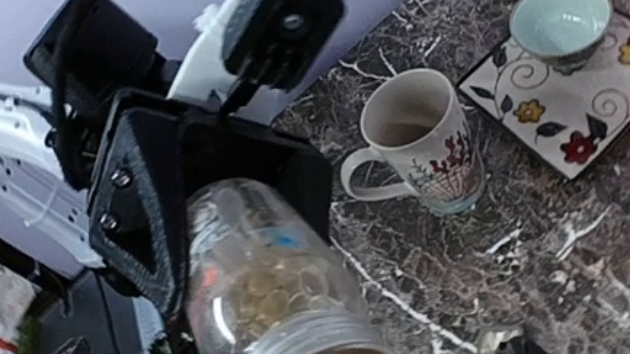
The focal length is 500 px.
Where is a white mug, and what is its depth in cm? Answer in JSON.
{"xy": [421, 99], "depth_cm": 47.2}
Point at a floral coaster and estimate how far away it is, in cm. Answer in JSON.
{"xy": [566, 117], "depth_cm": 47.7}
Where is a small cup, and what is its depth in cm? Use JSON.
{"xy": [560, 22], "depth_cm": 51.2}
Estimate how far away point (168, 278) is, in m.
0.148
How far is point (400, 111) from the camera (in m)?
0.481
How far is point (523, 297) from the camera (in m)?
0.403
